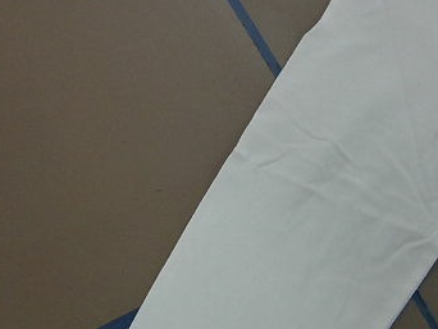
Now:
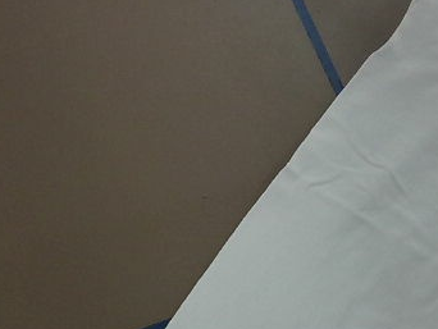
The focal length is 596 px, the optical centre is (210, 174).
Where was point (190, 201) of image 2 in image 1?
[145, 196]
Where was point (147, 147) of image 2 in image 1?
[100, 151]
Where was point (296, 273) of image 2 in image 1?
[254, 249]
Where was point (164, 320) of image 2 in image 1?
[133, 310]
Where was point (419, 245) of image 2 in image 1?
[369, 207]
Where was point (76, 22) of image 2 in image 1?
[18, 42]
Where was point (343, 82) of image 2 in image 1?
[281, 64]
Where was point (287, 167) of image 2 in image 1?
[235, 151]
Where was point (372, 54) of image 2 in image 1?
[305, 34]
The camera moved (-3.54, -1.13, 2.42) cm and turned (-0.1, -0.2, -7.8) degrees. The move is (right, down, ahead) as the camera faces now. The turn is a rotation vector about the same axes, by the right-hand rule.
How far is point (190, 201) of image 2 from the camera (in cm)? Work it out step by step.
In image 1: (145, 196)
Lens distortion: small
Corrected for the turn = (145, 196) rotated by (0.1, 0.2, 7.8) degrees = (145, 186)
Shift in x = 145 − 190 = -45 px
Pixels from centre = 145 − 210 = -65 px
Depth = (focal length × move right − pixels from centre × move ahead) / shift = (596 × (-3.54) − (-65) × 2.42) / (-45) = (-2109.84 − (-157.3)) / (-45) = -1952.54 / (-45) = 43.4 cm
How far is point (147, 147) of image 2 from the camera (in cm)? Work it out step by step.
In image 1: (100, 151)
Lens distortion: small
Corrected for the turn = (100, 151) rotated by (0.1, 0.2, 7.8) degrees = (106, 135)
Shift in x = 106 − 147 = -41 px
Pixels from centre = 106 − 210 = -104 px
Depth = (focal length × move right − pixels from centre × move ahead) / shift = (596 × (-3.54) − (-104) × 2.42) / (-41) = (-2109.84 − (-251.68)) / (-41) = -1858.16 / (-41) = 45.3 cm
